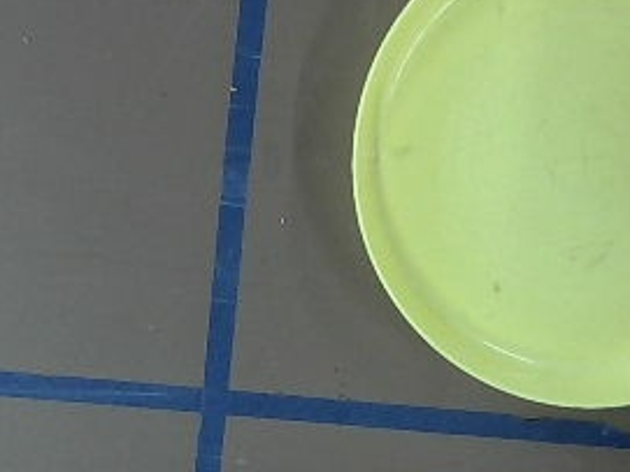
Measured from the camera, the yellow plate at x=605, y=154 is 42 cm away.
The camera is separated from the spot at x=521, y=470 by 43 cm.
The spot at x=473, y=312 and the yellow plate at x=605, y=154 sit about 8 cm from each other.
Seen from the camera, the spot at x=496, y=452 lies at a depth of 43 cm.
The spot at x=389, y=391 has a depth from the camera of 42 cm.
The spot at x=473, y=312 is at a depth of 42 cm.
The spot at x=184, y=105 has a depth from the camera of 40 cm.
